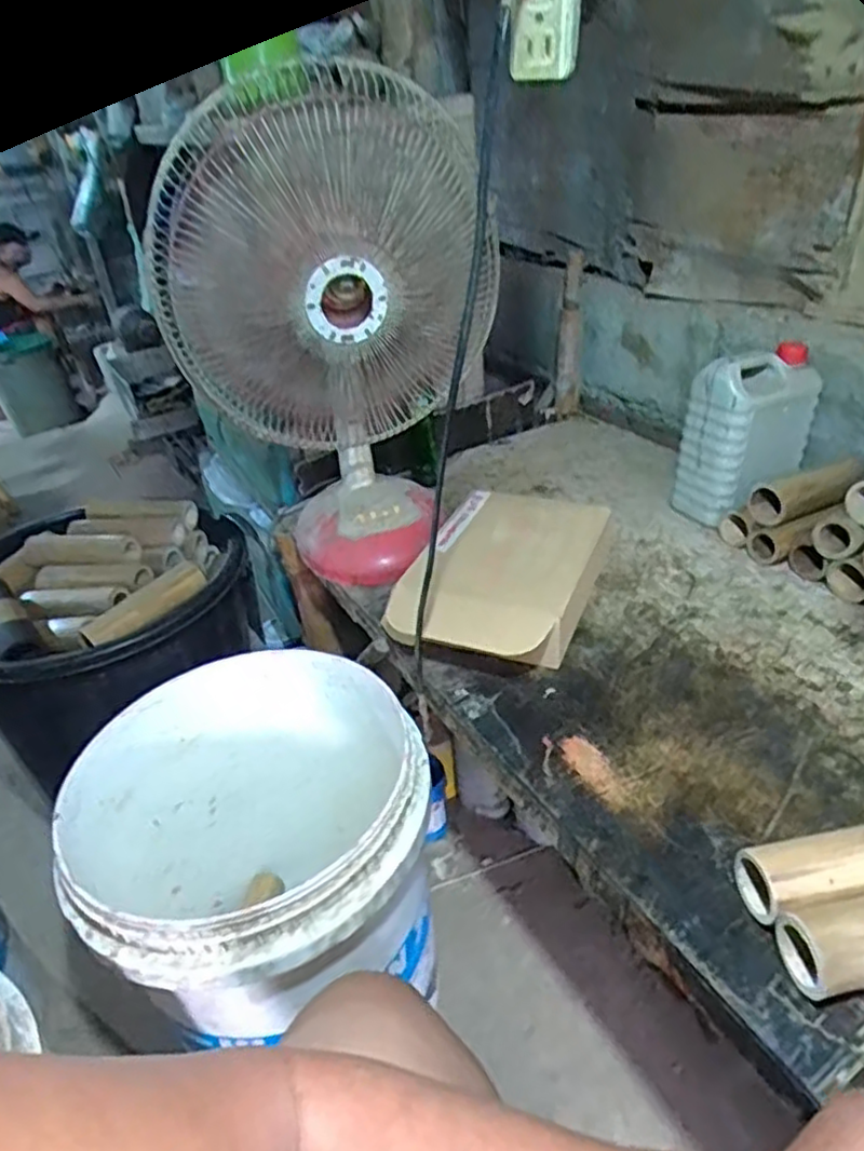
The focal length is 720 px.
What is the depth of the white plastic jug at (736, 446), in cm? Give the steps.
Endpoints: (755, 352), (717, 527)
Actual size ≈ 26.0 cm
Size in the image = √((755 - 717)² + (527 - 352)²) = 179 px
Depth = focal length × actual size / size in the image = 720 × 26.0 / 179 = 104.6 cm
